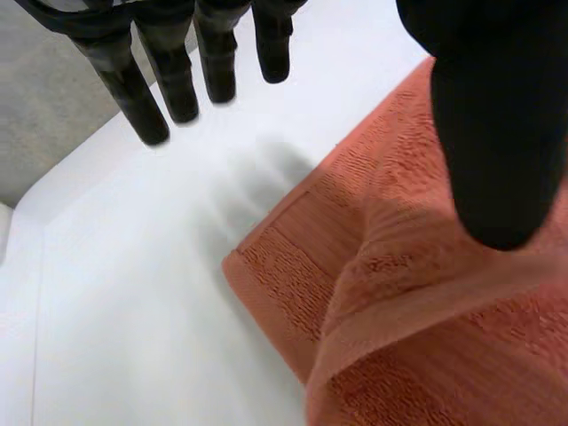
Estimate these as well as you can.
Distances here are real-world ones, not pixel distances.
What's the distance between point [271, 337] and point [39, 295]? Tell me briefly.
Measured point to point, point [271, 337] and point [39, 295] are 244mm apart.

how far away is point [35, 169] from the orange towel @ [427, 336]
Answer in a sentence.
The vector from the orange towel @ [427, 336] to point [35, 169] has a length of 560mm.

